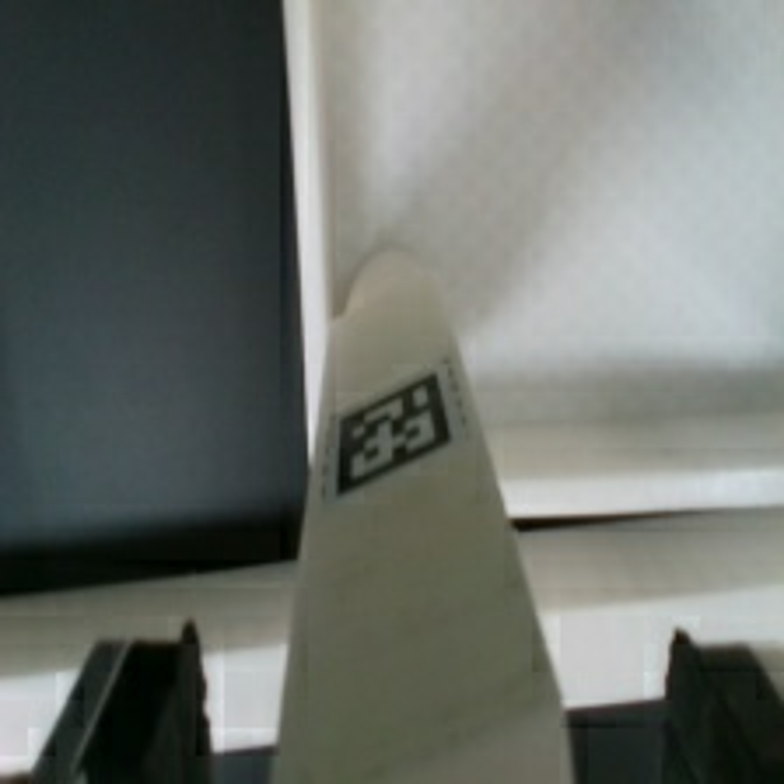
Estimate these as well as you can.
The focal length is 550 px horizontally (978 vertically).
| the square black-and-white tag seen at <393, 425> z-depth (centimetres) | 10.4 |
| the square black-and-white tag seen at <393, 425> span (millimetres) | 22 |
